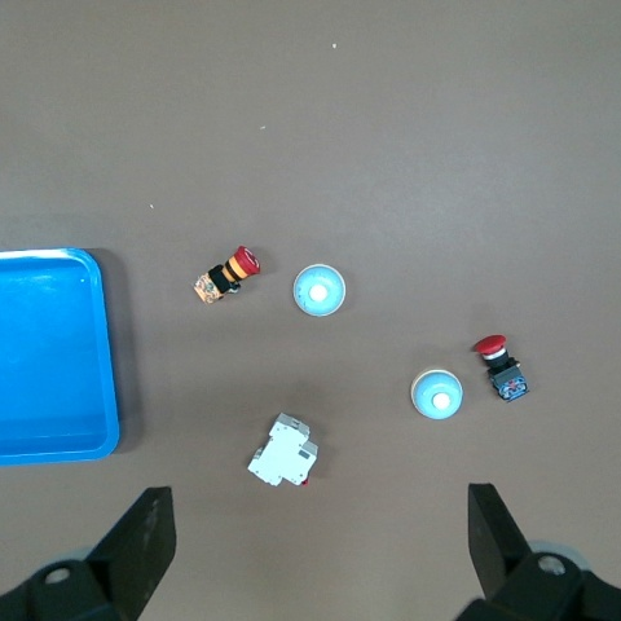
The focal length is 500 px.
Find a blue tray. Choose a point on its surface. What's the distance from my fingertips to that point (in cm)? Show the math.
Where the fingertips would meet: at (320, 494), depth ≈ 16.4 cm
Blue tray: at (23, 362), depth ≈ 63.3 cm
Forward = object depth − fingertip depth = 63.3 − 16.4 = 46.9 cm
Right of the fingertips ≈ -41.0 cm
Down from the fingertips ≈ 0.5 cm
Straight-line distance = √(forward² + right² + down²) = √(46.9² + (-41.0)² + 0.5²) = 62.3 cm
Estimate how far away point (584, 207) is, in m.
0.618
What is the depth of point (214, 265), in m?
0.624
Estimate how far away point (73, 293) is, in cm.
62.3
